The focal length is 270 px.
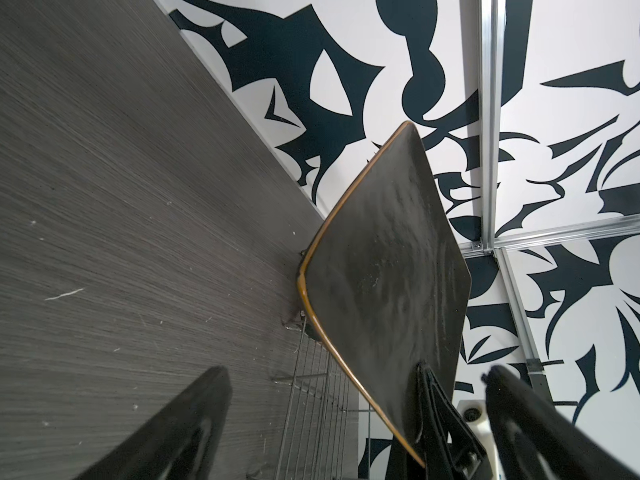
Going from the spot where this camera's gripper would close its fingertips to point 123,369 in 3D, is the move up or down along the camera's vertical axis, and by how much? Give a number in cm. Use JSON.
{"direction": "down", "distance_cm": 6.1}

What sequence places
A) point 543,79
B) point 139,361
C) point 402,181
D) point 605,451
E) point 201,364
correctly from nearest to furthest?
point 605,451, point 402,181, point 139,361, point 201,364, point 543,79

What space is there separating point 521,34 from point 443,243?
1.119 ft

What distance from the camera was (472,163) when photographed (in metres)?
0.56

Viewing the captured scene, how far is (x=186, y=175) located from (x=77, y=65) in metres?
0.13

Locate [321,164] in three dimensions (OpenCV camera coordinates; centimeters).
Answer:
(0.7, -16.1, 60.6)

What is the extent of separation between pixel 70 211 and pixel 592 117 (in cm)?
75.7

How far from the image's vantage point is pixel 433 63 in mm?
406

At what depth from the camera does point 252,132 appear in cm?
49.5

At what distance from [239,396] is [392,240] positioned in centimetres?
31.3

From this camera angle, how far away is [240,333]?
401mm

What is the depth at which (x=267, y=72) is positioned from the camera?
1.481 feet

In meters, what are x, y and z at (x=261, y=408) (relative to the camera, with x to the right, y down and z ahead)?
(-0.081, 0.229, 0.415)

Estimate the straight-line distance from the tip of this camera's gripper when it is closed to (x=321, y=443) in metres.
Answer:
0.54

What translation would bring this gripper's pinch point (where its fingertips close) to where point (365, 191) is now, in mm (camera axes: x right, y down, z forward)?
(20, -78, 81)

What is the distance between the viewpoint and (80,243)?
0.26 m

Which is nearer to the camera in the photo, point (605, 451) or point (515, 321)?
point (605, 451)

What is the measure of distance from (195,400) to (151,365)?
258mm

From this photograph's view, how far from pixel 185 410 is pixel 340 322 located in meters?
0.08

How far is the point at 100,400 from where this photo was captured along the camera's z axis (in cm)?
25.7

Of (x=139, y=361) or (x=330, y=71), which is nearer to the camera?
(x=139, y=361)

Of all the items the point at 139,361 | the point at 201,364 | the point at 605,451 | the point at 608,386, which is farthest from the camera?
the point at 608,386

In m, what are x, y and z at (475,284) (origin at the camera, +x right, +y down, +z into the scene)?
(0.474, 0.124, 0.764)

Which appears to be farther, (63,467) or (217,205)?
(217,205)

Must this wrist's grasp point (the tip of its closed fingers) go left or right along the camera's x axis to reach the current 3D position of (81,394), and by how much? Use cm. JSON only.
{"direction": "left", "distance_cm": 20.0}

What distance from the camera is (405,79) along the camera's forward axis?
17.08 inches

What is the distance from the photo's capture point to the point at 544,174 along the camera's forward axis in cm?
54.6
